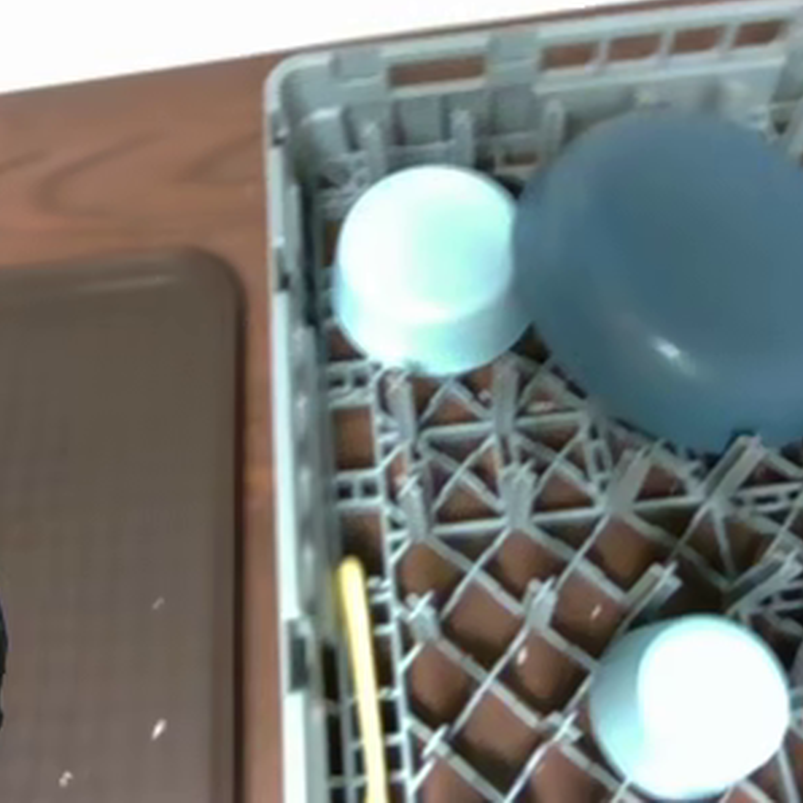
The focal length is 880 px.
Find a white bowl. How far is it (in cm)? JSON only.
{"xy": [427, 303], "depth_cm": 44.3}
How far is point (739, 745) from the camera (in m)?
0.33
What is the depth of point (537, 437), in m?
0.49
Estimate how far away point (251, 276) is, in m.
0.57
